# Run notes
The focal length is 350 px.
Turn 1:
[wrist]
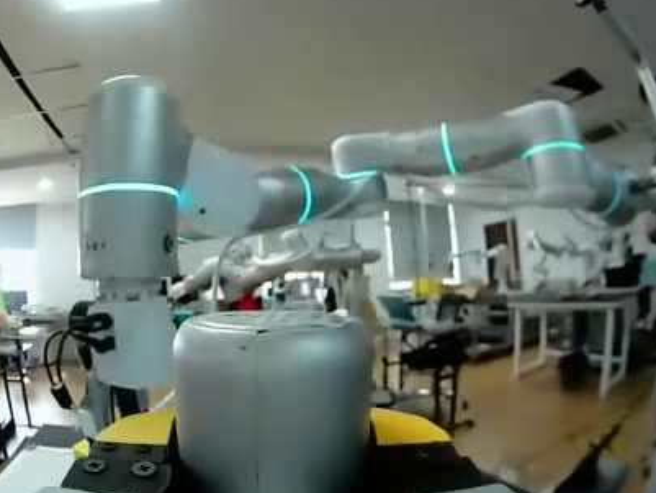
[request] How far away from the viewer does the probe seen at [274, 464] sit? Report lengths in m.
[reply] The distance from the camera to the probe seen at [274, 464] is 0.06 metres.
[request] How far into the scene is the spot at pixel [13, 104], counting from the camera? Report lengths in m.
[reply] Looking through the camera, the spot at pixel [13, 104] is about 1.80 metres away.
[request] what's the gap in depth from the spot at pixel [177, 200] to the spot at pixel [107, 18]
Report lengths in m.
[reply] Seen from the camera, the spot at pixel [107, 18] lies further off than the spot at pixel [177, 200] by about 1.14 metres.
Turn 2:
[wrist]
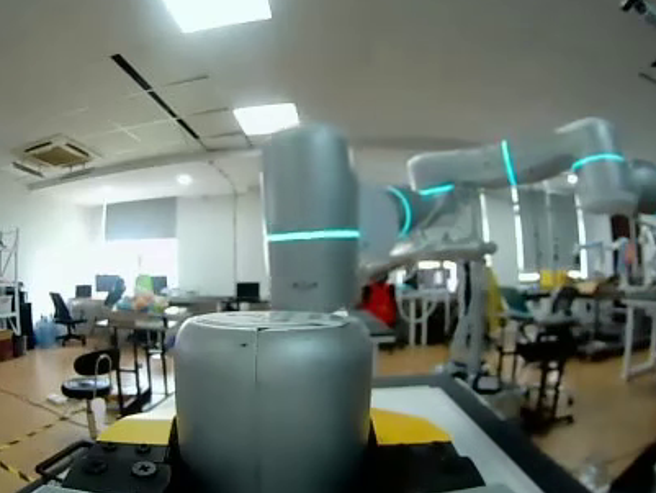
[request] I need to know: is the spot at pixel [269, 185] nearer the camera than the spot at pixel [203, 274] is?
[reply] Yes
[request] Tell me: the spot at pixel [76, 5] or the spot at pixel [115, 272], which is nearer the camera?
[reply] From the camera's viewpoint, the closer of the spot at pixel [76, 5] and the spot at pixel [115, 272] is the spot at pixel [76, 5].
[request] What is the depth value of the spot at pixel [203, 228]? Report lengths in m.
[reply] From where the picture was taken, the spot at pixel [203, 228] is about 4.85 metres away.
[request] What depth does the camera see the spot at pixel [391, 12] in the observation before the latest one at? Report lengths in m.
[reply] Measured from the camera, the spot at pixel [391, 12] in the observation before the latest one is 1.83 metres away.
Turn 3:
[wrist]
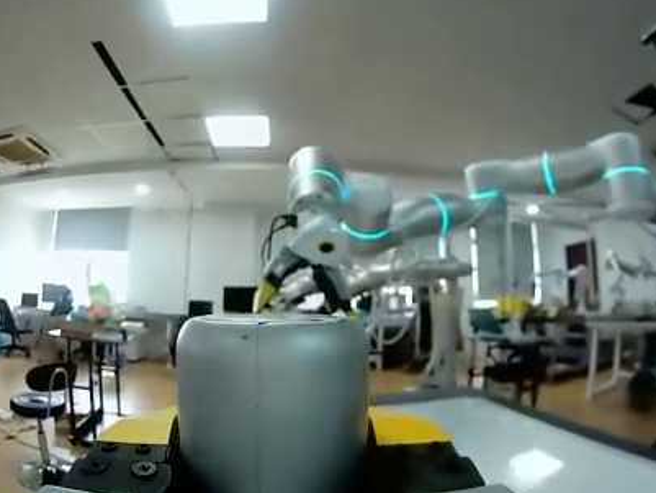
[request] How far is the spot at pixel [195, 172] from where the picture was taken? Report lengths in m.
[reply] The range from the camera to the spot at pixel [195, 172] is 3.94 metres.
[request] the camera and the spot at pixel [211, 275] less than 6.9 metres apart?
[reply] Yes
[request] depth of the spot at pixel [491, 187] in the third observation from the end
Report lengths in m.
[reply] Looking through the camera, the spot at pixel [491, 187] in the third observation from the end is about 4.96 metres away.
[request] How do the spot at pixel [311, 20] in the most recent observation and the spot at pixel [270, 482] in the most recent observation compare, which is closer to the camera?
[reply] Between the spot at pixel [311, 20] in the most recent observation and the spot at pixel [270, 482] in the most recent observation, the lens is nearest to the spot at pixel [270, 482] in the most recent observation.
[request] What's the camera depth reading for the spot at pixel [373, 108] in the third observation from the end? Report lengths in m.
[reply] The depth of the spot at pixel [373, 108] in the third observation from the end is 3.18 metres.
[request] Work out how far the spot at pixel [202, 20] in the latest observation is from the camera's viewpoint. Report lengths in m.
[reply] The range from the camera to the spot at pixel [202, 20] in the latest observation is 1.66 metres.
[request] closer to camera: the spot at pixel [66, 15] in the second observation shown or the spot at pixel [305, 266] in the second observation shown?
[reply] Of the two, the spot at pixel [66, 15] in the second observation shown and the spot at pixel [305, 266] in the second observation shown, the one nearest the camera is the spot at pixel [305, 266] in the second observation shown.
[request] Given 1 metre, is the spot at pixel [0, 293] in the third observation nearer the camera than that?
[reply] No
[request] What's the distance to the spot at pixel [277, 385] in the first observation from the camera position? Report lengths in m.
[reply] Looking through the camera, the spot at pixel [277, 385] in the first observation is about 0.07 metres away.
